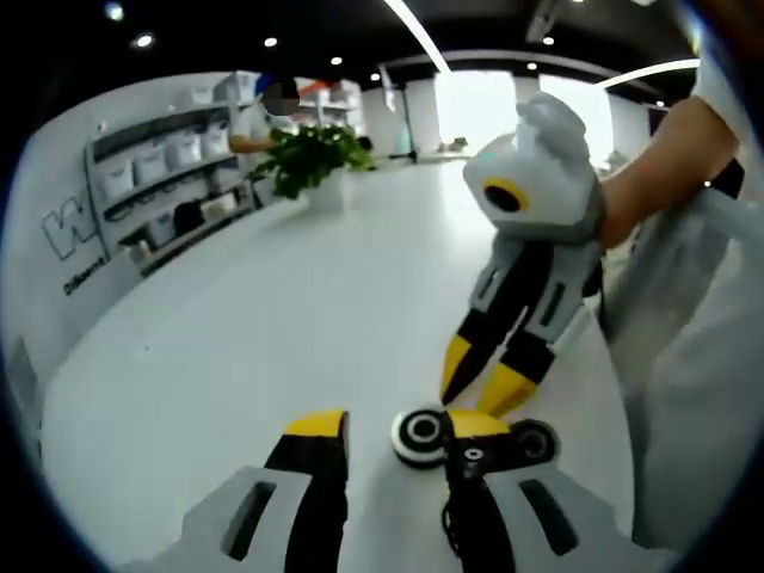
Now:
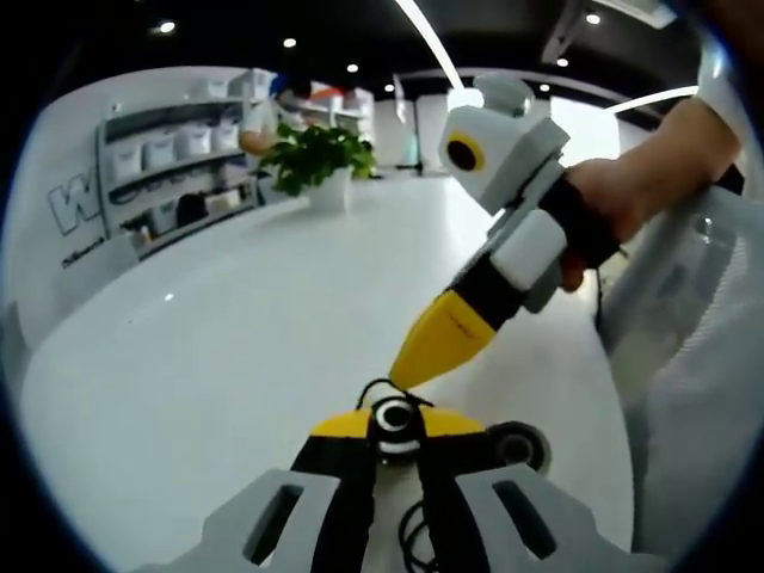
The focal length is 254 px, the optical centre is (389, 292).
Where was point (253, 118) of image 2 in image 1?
[242, 122]
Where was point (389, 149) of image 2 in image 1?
[381, 139]
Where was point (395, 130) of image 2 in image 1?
[385, 119]
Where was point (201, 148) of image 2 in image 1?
[191, 156]
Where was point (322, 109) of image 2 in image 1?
[310, 104]
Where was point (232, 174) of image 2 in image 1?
[225, 178]
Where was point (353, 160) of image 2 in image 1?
[350, 159]
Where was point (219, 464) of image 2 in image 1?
hidden
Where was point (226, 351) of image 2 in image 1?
[251, 371]
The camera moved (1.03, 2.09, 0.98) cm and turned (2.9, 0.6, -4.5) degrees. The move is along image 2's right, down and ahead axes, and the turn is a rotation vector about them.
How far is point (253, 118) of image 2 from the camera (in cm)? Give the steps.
Match in image 1: (242, 122)
Lens distortion: too large to triangulate
Depth ~ 102.9 cm
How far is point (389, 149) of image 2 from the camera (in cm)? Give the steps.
Match in image 1: (381, 139)
Lens distortion: too large to triangulate
Depth ~ 459.4 cm
